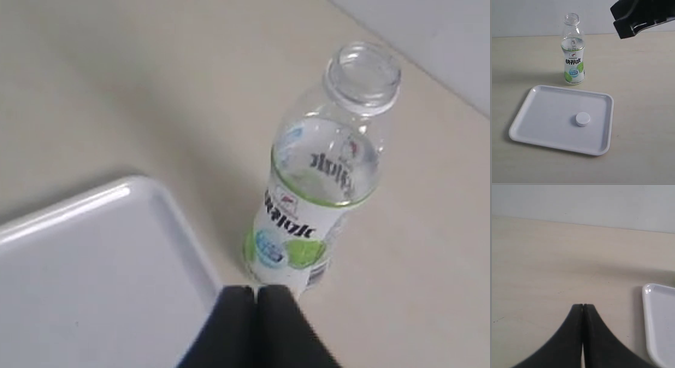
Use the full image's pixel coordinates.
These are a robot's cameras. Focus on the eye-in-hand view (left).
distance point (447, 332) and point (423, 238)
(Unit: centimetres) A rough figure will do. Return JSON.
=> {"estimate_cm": 9}
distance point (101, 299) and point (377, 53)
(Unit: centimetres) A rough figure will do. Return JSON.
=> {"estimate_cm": 28}
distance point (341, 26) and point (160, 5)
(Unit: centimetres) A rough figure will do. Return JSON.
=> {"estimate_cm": 21}
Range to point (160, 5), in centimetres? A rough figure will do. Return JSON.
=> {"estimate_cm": 66}
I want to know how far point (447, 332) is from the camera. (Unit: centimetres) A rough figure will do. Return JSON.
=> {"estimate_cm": 48}
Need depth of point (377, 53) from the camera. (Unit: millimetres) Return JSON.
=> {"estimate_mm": 316}
